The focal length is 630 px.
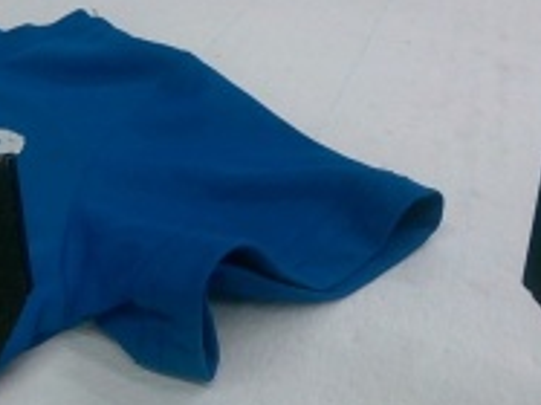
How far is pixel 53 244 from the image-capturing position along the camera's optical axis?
0.185 metres

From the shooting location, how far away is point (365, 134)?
23.9cm

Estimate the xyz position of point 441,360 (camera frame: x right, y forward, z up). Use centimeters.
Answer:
(4.1, 15.8, -3.8)

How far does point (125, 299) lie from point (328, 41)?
18.7 centimetres

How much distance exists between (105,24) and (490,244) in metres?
0.201

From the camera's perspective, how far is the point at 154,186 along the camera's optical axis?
0.206 m

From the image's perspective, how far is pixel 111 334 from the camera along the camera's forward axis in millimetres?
164

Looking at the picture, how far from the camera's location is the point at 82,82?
0.859ft

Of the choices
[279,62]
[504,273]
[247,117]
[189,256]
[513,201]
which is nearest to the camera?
[189,256]

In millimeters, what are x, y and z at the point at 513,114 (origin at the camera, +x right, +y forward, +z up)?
(92, 248, 34)

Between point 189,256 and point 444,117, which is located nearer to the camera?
point 189,256

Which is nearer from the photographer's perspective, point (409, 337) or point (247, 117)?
point (409, 337)

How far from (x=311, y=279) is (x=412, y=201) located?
0.037 metres

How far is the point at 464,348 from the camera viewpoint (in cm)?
16.0

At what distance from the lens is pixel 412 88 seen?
266mm

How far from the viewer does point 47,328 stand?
16.3cm

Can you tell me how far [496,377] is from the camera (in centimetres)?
15.4

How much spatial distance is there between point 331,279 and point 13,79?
0.587 ft

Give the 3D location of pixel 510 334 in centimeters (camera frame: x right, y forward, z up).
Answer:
(6.0, 16.4, -3.3)

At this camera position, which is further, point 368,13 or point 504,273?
point 368,13

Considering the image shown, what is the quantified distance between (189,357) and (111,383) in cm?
2.0

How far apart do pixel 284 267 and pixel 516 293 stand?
0.203 feet

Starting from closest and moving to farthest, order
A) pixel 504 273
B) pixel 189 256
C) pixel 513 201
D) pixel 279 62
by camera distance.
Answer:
pixel 189 256
pixel 504 273
pixel 513 201
pixel 279 62
